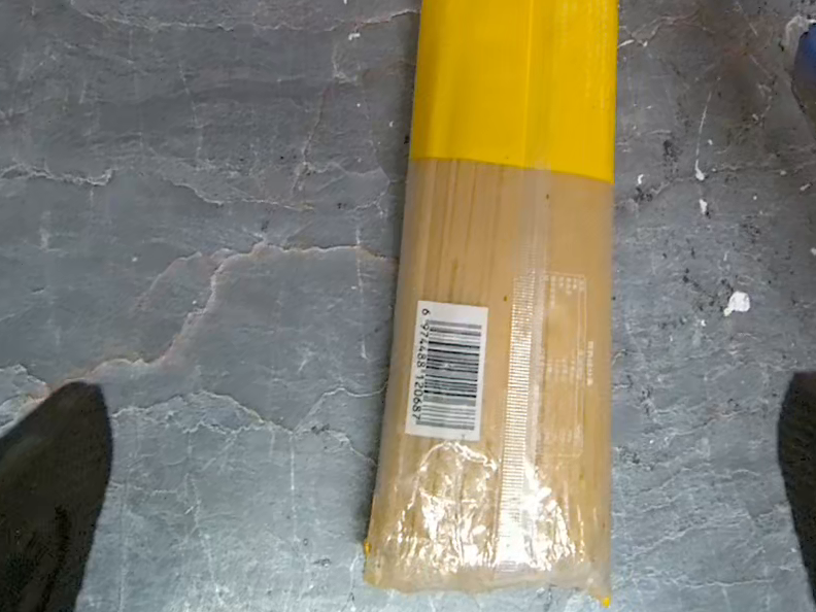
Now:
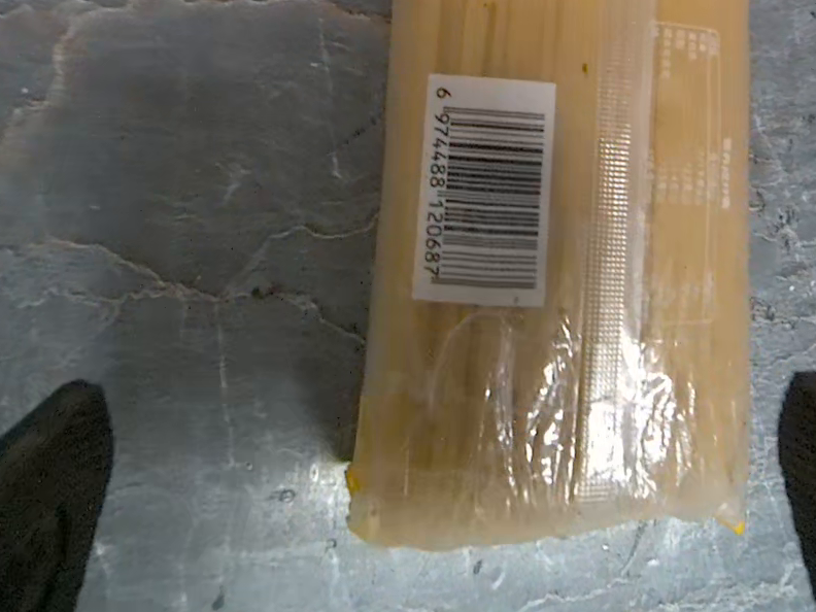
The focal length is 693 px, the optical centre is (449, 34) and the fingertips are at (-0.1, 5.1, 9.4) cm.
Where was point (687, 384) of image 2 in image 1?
[563, 494]
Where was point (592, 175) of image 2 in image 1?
[508, 363]
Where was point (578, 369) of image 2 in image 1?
[497, 480]
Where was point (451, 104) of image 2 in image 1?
[430, 318]
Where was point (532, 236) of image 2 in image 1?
[473, 398]
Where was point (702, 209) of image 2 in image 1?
[573, 385]
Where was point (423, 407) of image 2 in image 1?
[408, 500]
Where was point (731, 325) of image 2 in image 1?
[593, 459]
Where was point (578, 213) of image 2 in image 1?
[499, 385]
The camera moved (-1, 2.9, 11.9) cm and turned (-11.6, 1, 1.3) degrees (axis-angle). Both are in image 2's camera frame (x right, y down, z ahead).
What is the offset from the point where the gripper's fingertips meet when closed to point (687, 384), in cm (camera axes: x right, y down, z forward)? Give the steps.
Match in image 1: (563, 494)
Lens distortion: small
Without the rotation = (563, 494) rotated by (11.6, -1, -1.3) degrees = (548, 311)
Shift in x = 548 − 687 = -139 px
Pixels from centre = 548 − 449 = 99 px
Depth = (focal length × move right − pixels from centre × move ahead) ÷ shift = (693 × (-1) − 99 × 11.9) ÷ (-139) = (-693 − 1178.1) ÷ (-139) = -1871.1 ÷ (-139) = 13.5 cm
Right of the camera ≈ 4.6 cm
Down from the camera ≈ 6.4 cm
From the fingertips = (right, down, depth) − fingertips = (4.6, 6.4, 13.5) − (-0.1, 5.1, 9.4) = (4.7, 1.3, 4.1) cm
Between the fingers? no
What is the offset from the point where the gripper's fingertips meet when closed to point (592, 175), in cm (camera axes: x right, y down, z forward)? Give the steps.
Match in image 1: (508, 363)
Lens distortion: small
Without the rotation = (508, 363) rotated by (11.6, -1, -1.3) degrees = (498, 203)
Shift in x = 498 − 592 = -94 px
Pixels from centre = 498 − 449 = 49 px
Depth = (focal length × move right − pixels from centre × move ahead) ÷ shift = (693 × (-1) − 49 × 11.9) ÷ (-94) = (-693 − 583.1) ÷ (-94) = -1276.1 ÷ (-94) = 13.6 cm
Right of the camera ≈ 2.8 cm
Down from the camera ≈ 2.6 cm
From the fingertips = (right, down, depth) − fingertips = (2.8, 2.6, 13.6) − (-0.1, 5.1, 9.4) = (2.9, -2.5, 4.2) cm
Between the fingers? no
